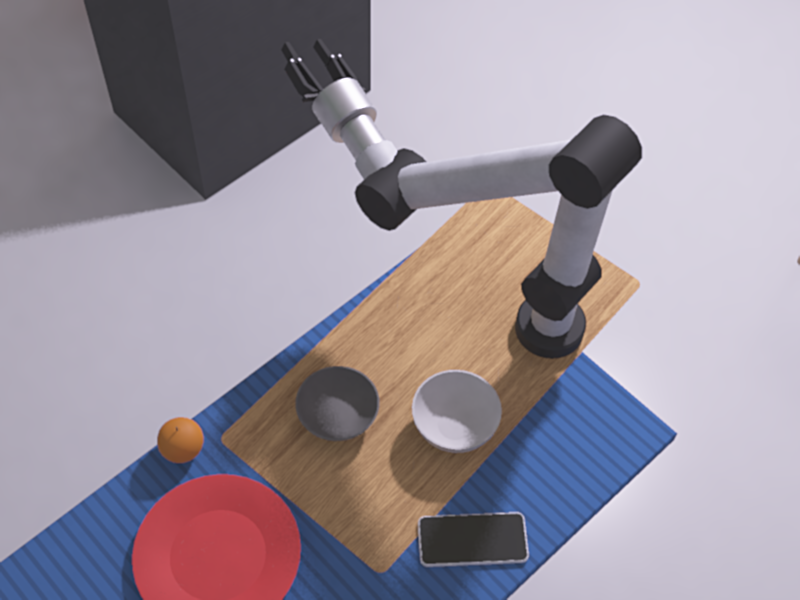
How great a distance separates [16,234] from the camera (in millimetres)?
2887

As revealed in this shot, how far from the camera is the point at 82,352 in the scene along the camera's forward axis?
2.707 metres

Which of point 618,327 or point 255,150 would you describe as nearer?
point 618,327

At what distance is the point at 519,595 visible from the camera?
95.01 inches

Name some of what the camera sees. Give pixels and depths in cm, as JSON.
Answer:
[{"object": "plate", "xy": [217, 543], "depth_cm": 171.4}]

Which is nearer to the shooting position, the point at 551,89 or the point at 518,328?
the point at 518,328

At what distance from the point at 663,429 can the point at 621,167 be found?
50.5 centimetres

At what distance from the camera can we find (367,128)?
1.784 metres

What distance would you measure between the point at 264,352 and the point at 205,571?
106.4cm

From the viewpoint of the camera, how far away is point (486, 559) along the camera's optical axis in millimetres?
1706

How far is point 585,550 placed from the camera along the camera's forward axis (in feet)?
8.105

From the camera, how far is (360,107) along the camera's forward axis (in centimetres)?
178.3

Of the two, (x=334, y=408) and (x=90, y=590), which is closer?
(x=90, y=590)

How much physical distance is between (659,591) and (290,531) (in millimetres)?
1037

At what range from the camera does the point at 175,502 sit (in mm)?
1737

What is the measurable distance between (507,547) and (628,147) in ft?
2.017

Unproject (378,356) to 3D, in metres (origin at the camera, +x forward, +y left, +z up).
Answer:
(1.900, 0.035, -0.093)

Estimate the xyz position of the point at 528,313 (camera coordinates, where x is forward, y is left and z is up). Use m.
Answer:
(1.911, -0.212, -0.022)
